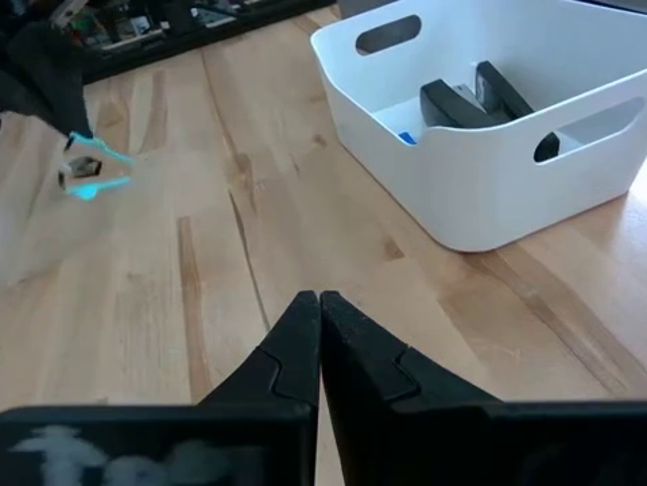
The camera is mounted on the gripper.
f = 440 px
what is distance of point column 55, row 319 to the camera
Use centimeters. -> 26.5 cm.
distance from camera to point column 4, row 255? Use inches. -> 12.9 in.
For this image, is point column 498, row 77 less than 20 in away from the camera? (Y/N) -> Y.
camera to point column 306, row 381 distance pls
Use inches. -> 2.5 in.
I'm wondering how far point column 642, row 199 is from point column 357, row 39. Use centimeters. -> 22.4 cm.
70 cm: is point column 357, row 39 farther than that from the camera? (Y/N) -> N.
